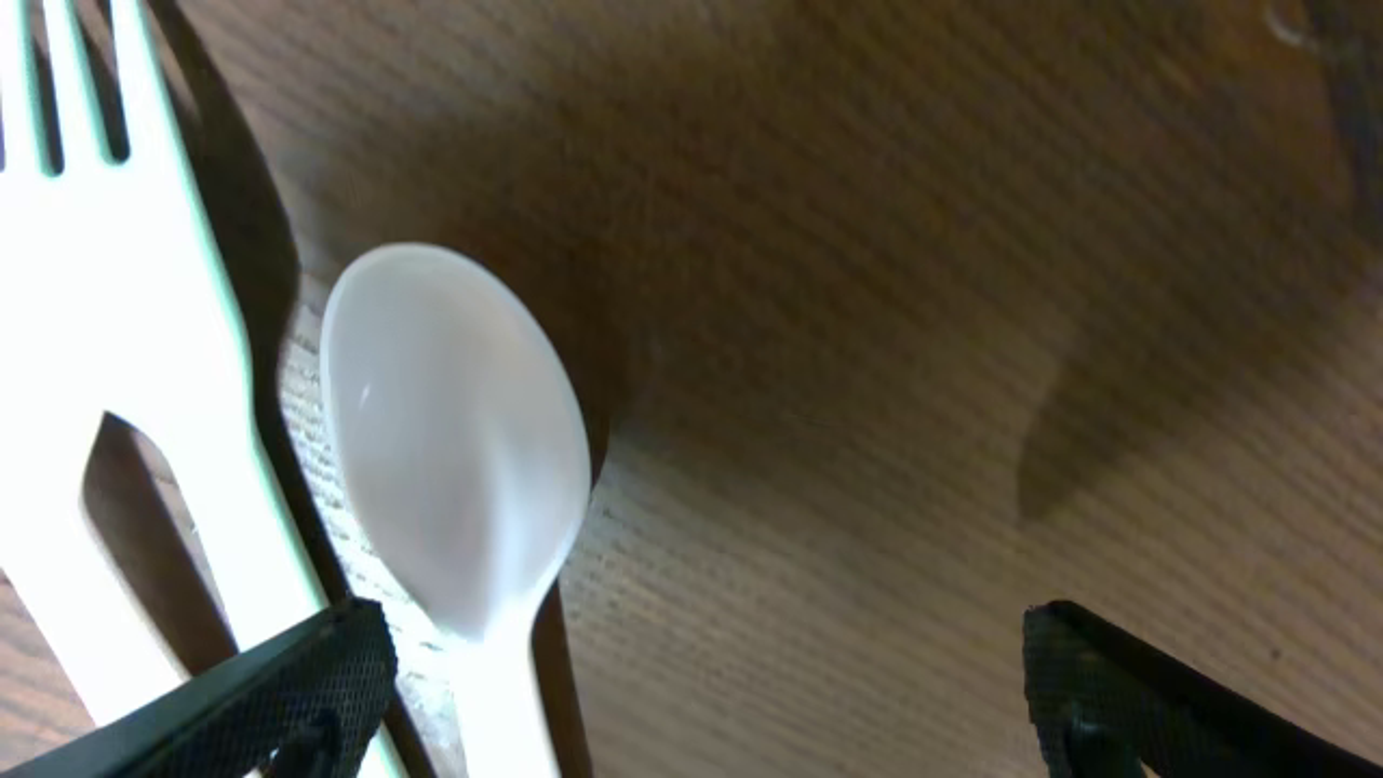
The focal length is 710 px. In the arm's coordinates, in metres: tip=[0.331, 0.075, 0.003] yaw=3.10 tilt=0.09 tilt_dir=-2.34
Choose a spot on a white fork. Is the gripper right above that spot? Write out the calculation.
White fork: at (122, 327)
Where the gripper would land: (685, 569)
Gap right in the image: about -0.067 m
Gap up in the image: about 0.043 m
Image right, in the arm's axes = (cos(yaw), sin(yaw)) = (cos(3.10), sin(3.10)) = (-0.999, 0.042)
Image up, in the arm's axes = (-sin(yaw), cos(yaw)) = (-0.042, -0.999)
Move = gap right * image right + gap up * image up = -0.067 * (-0.999, 0.042) + 0.043 * (-0.042, -0.999) = (0.065, -0.046) m
Goal = tip + move = (0.331, 0.075) + (0.065, -0.046) = (0.396, 0.029) m
Length of the move = sqrt(0.065^2 + (-0.046)^2) = 0.080 m
Lined up (within 0.02 m)? 0.080 >= 0.02, so no
